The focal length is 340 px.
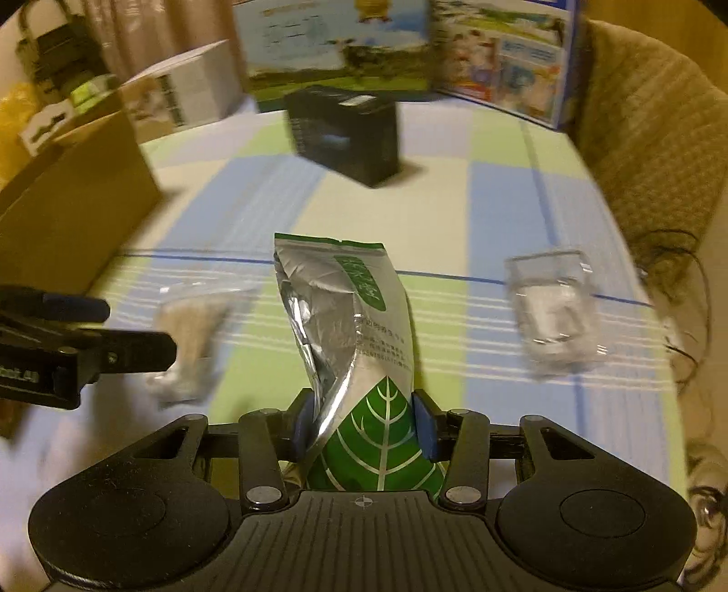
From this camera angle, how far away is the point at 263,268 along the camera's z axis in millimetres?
253

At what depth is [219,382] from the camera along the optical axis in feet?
0.649

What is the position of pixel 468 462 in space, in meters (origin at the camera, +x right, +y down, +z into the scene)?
(0.023, 0.033, 0.068)

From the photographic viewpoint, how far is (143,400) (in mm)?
192

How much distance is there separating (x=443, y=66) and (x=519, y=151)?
0.701ft

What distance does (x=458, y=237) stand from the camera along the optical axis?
256mm

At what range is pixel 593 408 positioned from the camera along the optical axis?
164 mm

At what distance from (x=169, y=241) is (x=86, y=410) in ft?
0.591

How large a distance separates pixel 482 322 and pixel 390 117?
193mm

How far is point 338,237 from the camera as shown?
0.266m

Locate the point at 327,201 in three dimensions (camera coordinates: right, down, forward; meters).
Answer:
(-0.033, -0.103, 0.296)

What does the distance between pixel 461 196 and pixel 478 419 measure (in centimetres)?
24.6

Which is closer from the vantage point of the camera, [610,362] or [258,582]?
[258,582]

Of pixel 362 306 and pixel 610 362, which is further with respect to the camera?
pixel 610 362

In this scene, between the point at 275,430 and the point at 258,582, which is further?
the point at 275,430

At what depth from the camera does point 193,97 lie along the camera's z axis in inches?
16.59

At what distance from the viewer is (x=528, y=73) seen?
331mm
